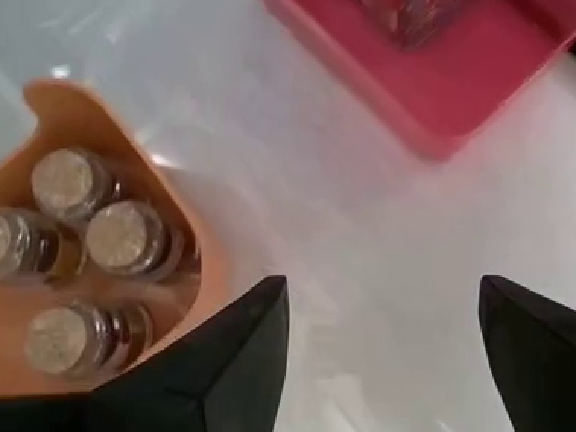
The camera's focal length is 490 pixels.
distance from camera to the spot at x=338, y=210, in inches? Number only.
11.7
distance from camera to the spot at x=415, y=189, in inches? Number only.
11.4
distance from camera to the spot at x=503, y=291, in inches? Number only.
3.6
distance from camera to the spot at x=394, y=260, in inches? Number only.
11.2
distance from camera to the spot at x=14, y=212, in inches? Number only.
10.7
distance from camera to the spot at x=570, y=166, in inches? Number only.
10.8
Need depth of the spot at x=234, y=190 from the camera. (Unit: inches) Number only.
12.2
